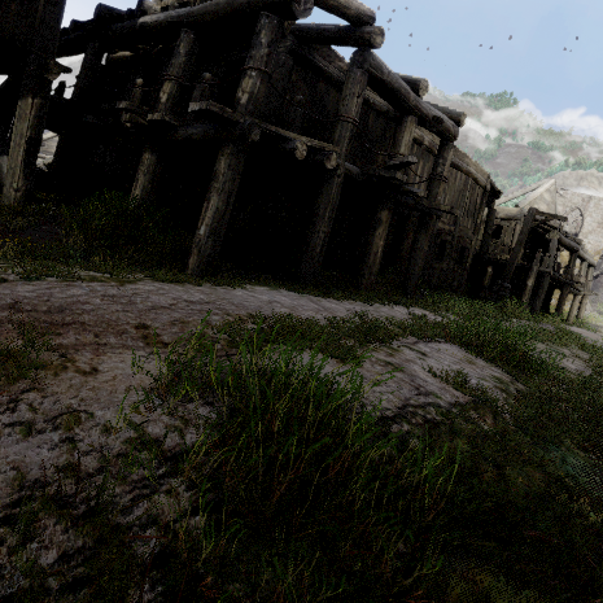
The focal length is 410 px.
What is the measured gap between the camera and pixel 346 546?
2.06 meters

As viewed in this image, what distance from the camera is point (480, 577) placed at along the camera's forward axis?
2.23m

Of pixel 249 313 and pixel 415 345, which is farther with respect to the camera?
pixel 415 345

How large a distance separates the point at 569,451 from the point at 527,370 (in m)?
2.02

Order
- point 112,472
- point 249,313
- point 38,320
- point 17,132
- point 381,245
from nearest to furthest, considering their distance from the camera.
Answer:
point 112,472, point 38,320, point 249,313, point 17,132, point 381,245

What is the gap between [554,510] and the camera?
10.1ft

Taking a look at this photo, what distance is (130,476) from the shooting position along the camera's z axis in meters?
2.04

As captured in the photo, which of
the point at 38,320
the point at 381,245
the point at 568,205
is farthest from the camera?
the point at 568,205

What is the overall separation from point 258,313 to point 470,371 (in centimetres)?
283

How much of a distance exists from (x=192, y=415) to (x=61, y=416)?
716mm

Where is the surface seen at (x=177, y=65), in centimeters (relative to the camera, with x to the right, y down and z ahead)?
(-243, -461, 755)

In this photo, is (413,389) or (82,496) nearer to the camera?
(82,496)

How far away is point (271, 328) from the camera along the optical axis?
450cm

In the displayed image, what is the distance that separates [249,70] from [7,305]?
488 cm

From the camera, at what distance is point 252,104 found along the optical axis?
243 inches

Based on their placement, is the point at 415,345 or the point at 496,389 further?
the point at 415,345

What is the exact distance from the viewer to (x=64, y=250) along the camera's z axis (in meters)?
5.63

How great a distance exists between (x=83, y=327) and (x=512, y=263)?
19.3 metres

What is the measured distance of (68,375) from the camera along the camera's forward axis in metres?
2.67

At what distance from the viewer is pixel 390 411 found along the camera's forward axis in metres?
3.47

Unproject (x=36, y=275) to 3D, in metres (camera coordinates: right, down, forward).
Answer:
(-2.59, -0.27, 3.98)

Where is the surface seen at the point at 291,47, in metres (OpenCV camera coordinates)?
(-0.24, -5.81, 8.87)

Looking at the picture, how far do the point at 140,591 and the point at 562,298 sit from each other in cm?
3115
